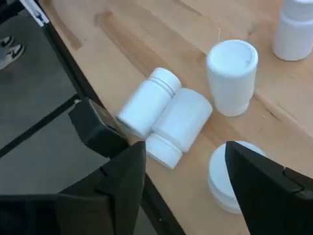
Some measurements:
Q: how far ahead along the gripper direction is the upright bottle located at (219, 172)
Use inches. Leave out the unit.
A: 1.5
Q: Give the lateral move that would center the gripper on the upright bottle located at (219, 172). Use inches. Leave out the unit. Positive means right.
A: 1.1
